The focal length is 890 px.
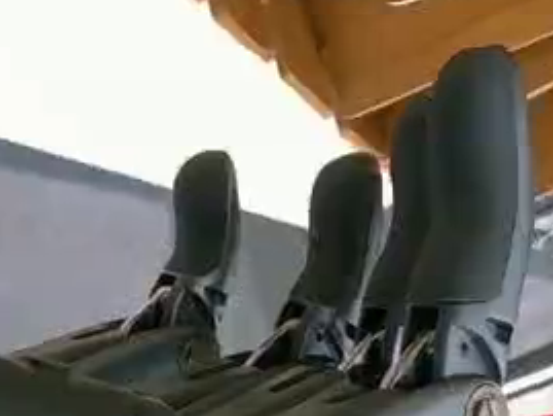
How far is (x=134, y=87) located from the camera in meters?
0.42

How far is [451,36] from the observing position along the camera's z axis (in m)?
0.24

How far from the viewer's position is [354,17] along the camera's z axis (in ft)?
0.83

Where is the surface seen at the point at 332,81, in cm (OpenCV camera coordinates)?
(1.6, -3.6, 25.2)

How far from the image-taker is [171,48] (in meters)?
0.40

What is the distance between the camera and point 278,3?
0.806 feet

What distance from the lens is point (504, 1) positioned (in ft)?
0.77

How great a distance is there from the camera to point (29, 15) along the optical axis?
0.35 metres

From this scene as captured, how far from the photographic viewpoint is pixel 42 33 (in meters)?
0.36

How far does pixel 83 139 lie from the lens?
1.492ft

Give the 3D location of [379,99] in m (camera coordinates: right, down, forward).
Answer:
(0.029, -0.030, 0.246)
